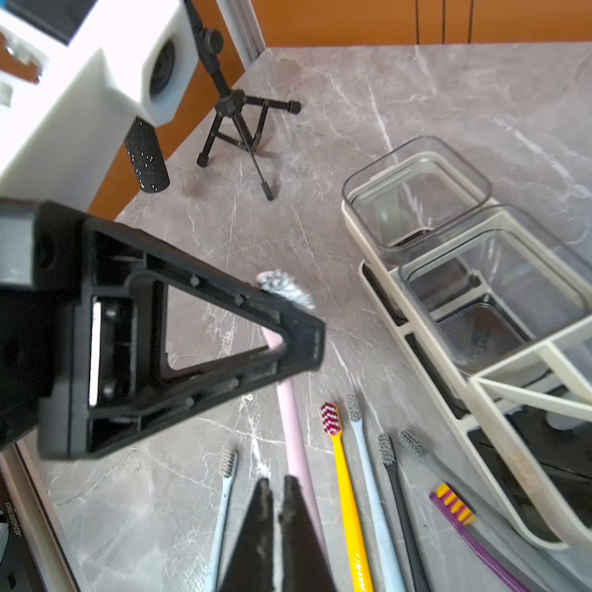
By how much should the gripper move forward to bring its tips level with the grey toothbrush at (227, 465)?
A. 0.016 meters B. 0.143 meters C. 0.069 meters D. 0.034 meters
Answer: B
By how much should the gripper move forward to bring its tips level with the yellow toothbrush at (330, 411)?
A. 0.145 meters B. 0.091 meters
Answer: A
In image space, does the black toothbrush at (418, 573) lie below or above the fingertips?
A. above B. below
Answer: B
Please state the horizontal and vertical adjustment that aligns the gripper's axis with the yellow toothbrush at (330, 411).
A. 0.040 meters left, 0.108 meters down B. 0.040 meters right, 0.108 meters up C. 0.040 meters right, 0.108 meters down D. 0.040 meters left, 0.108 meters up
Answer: C
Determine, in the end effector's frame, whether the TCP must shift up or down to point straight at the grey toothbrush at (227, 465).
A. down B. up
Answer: A
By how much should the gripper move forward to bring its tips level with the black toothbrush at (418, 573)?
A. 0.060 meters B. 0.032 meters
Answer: A
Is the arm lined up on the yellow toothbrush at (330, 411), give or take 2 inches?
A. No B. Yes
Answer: A
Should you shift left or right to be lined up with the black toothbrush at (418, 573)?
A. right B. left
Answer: A
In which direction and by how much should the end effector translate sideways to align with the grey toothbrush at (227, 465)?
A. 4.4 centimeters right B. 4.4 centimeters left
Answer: B
